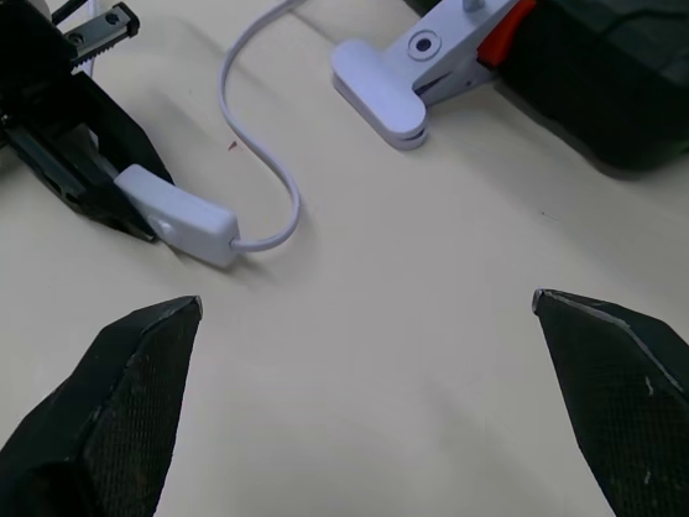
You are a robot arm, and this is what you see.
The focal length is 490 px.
i need the depth for the point at [155, 275]
1) 4 in
2) 17 in
3) 8 in
3)
Please determine whether the point at [144, 288] is closer to the camera than the point at [361, 470].
1) No
2) Yes
1)
What's the depth to the point at [565, 391]?
1) 2 in
2) 4 in
2)
What's the depth of the point at [343, 218] in this frame?
1) 6 in
2) 10 in
3) 16 in
2)
What's the range from the camera to the point at [428, 26]?
1) 5 in
2) 10 in
2)
What's the camera's distance to the point at [176, 261]?
1) 2 in
2) 4 in
3) 9 in
4) 18 in
3)
